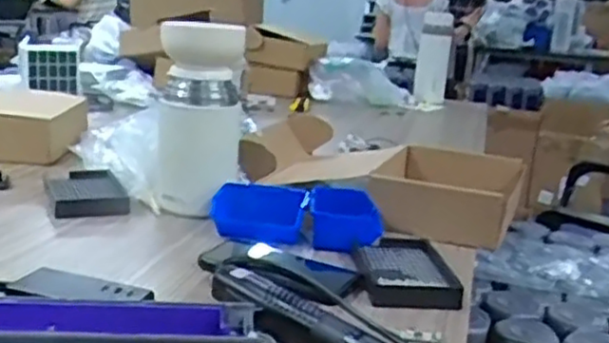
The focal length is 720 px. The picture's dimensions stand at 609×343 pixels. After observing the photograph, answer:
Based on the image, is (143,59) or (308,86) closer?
(143,59)

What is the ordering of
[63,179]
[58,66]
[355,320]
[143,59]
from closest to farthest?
[355,320]
[63,179]
[58,66]
[143,59]

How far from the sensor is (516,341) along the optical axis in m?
0.937

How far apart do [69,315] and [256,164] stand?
51.5 cm

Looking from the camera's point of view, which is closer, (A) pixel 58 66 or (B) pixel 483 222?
(B) pixel 483 222

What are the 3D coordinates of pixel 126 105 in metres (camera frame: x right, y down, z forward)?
(-0.422, -0.156, 1.711)

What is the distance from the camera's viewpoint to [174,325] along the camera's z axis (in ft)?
1.745

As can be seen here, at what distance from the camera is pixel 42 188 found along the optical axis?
1027 mm

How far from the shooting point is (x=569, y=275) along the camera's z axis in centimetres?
117.4

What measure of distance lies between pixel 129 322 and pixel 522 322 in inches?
24.39

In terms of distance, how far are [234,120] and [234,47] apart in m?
0.094

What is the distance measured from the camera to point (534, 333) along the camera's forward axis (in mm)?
953

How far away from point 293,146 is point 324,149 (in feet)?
0.187

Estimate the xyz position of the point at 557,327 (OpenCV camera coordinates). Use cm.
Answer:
(35.0, 21.6, 100.3)

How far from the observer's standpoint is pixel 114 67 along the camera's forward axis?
2025 mm

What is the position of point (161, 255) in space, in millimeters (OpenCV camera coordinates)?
(-163, 95, 816)

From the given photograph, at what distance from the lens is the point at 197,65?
0.938 metres

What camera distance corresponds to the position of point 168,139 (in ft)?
3.016

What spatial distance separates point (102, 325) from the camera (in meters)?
0.529

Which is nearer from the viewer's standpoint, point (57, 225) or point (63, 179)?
point (57, 225)

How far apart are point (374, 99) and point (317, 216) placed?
140.0cm

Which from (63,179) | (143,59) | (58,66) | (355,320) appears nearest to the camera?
(355,320)

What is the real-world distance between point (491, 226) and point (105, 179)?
1.777 ft
